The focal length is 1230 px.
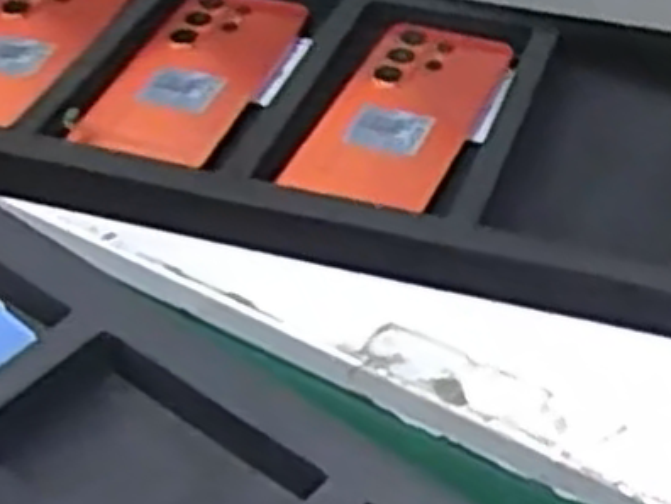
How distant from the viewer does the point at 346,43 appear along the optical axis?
70.9 centimetres

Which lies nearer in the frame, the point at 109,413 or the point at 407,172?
the point at 109,413

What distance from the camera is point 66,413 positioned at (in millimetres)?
420

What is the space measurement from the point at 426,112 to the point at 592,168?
0.100 metres

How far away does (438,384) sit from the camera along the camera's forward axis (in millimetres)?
532

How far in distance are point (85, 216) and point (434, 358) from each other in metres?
0.198

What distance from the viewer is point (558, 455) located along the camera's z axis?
1.645ft

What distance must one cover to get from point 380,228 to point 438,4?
0.193m

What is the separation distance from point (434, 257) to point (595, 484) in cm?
13.1

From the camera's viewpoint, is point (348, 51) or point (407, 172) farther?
point (348, 51)

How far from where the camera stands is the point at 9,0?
0.771 m

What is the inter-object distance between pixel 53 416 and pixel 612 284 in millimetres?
251

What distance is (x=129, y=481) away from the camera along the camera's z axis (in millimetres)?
404

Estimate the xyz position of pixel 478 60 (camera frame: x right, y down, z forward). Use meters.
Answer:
(0.081, -0.109, 0.692)

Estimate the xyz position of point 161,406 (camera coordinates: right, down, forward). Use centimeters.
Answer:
(-5.8, 5.2, 42.0)

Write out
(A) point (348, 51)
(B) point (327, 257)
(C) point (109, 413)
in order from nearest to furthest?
1. (C) point (109, 413)
2. (B) point (327, 257)
3. (A) point (348, 51)

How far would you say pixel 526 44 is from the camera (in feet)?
2.262

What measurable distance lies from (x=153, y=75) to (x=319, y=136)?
11.1cm

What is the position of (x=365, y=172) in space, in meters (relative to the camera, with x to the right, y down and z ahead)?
(0.015, -0.041, 0.630)

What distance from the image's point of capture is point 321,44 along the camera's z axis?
716mm

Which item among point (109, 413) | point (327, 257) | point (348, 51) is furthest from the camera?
point (348, 51)

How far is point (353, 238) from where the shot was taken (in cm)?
57.7
